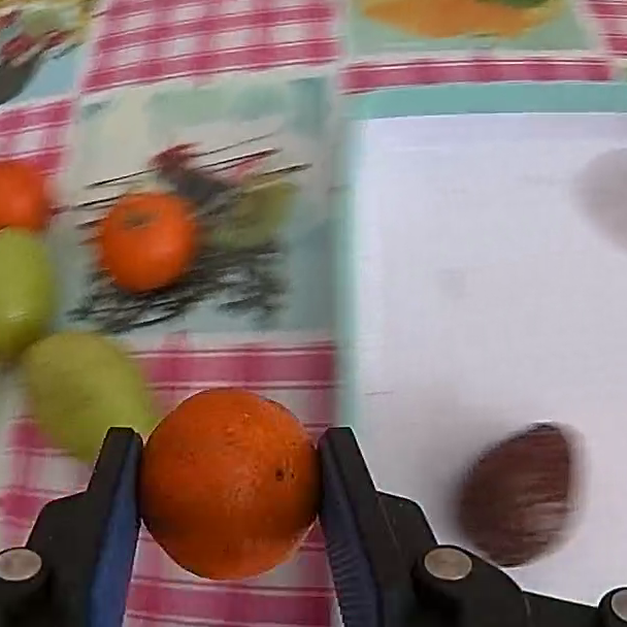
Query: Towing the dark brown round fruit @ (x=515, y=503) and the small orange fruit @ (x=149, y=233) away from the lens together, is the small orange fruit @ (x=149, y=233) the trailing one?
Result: No.
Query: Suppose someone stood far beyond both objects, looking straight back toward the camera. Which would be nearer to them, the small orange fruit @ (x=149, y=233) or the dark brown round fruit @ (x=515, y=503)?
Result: The small orange fruit.
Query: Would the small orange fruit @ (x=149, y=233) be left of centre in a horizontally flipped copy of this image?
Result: No.
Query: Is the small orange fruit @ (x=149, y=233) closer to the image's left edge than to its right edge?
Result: Yes.
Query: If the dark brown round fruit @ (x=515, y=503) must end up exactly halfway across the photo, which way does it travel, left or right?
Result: Left.
